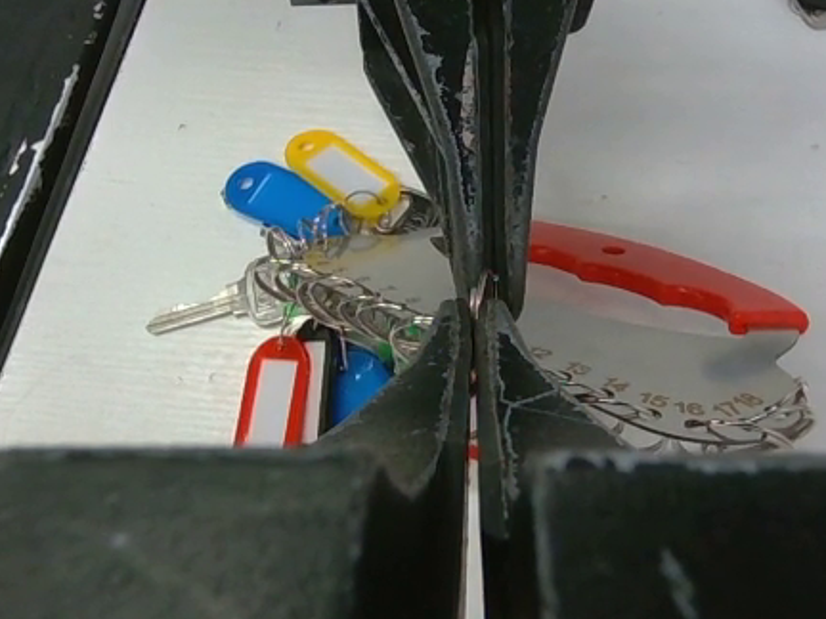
Query: Is the width of the blue tag at x=266, y=193 small enough for fingers that open to 4.1 centimetres? Yes or no?
Result: yes
Query: Would moving the blue tag at x=266, y=193 left or right bring it to the horizontal centre of the image?
Result: right
